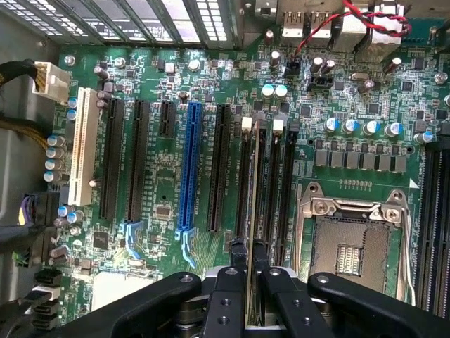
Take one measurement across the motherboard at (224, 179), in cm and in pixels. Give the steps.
Physical size ≈ 27.5 cm
Endpoints: (49, 185), (424, 174)
Apparent size = √((424 - 49)² + (185 - 174)²) = 375 px
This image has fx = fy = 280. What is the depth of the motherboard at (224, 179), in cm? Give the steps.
Depth = focal length · physical size / apparent size = 280 · 27.5 / 375 = 20.5 cm
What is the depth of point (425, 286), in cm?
18.2
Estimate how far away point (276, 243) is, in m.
0.194
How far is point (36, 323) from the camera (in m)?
0.208
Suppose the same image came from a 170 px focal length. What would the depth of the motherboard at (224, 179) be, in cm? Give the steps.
Depth = focal length · physical size / apparent size = 170 · 27.5 / 375 = 12.5 cm
